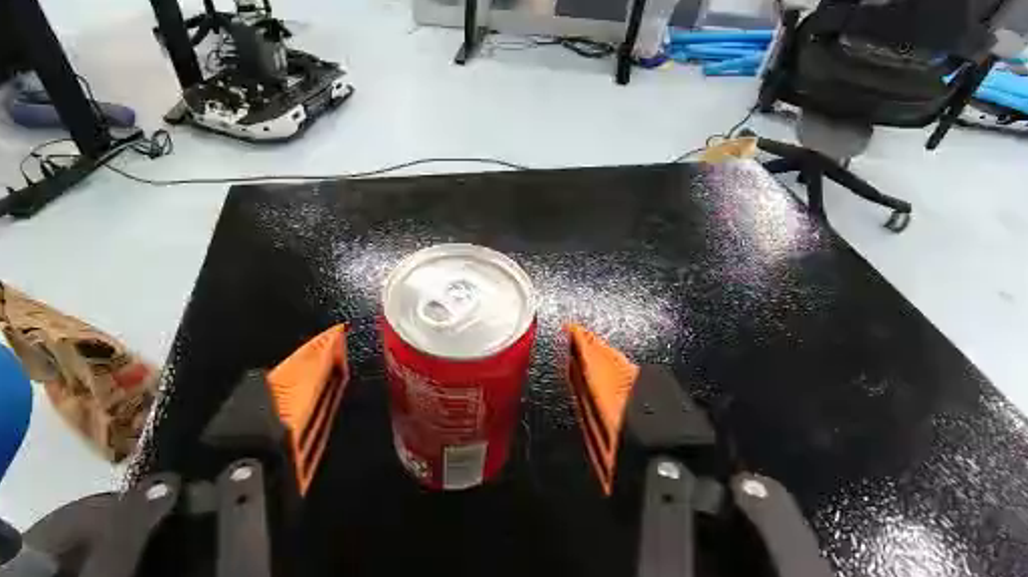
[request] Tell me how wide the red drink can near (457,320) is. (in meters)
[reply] About 0.049m.
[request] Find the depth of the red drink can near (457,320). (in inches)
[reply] About 6.4in.
